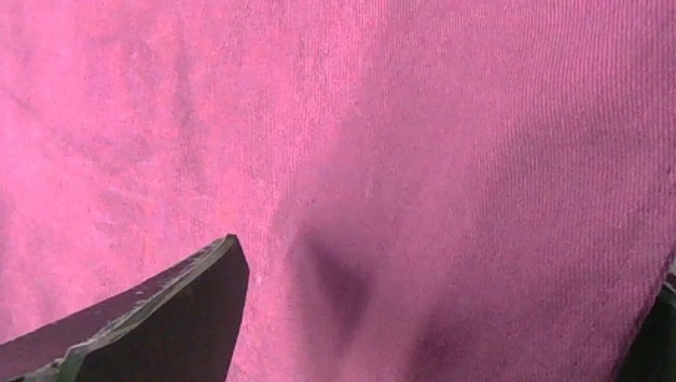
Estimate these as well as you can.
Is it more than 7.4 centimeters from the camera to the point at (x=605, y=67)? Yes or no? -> Yes.
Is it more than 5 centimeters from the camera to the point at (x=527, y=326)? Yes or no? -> Yes.
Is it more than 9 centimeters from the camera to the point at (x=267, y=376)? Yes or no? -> Yes.
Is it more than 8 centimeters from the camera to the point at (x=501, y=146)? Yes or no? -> Yes.
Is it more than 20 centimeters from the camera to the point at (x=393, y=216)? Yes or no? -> No.
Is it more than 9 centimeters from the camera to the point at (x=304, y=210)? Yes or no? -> Yes.
